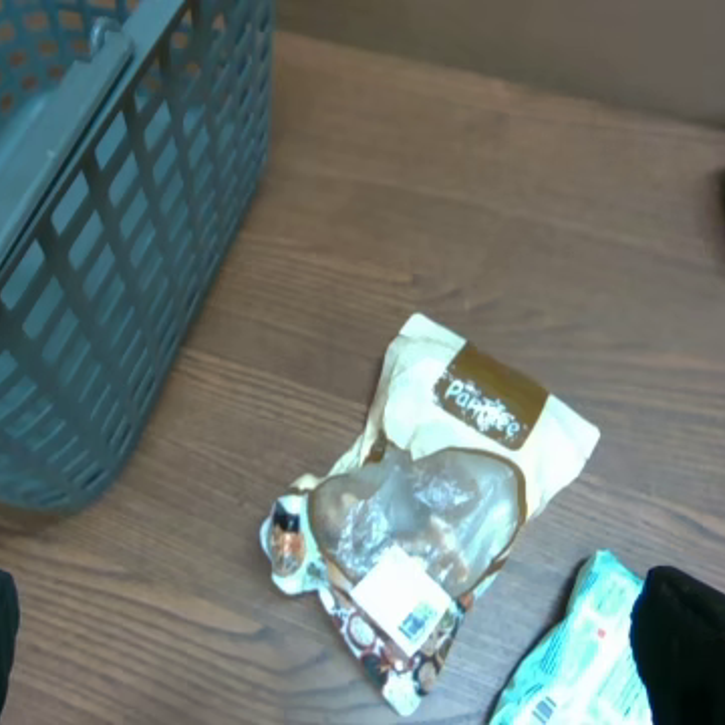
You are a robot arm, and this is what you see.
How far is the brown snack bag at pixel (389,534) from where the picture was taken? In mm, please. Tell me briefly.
Close to 388 mm.
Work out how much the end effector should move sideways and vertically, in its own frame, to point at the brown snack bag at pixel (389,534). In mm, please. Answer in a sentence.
It's 42 mm to the right and 189 mm down in the gripper's frame.
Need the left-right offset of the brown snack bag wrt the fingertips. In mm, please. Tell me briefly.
Around 42 mm to the right.
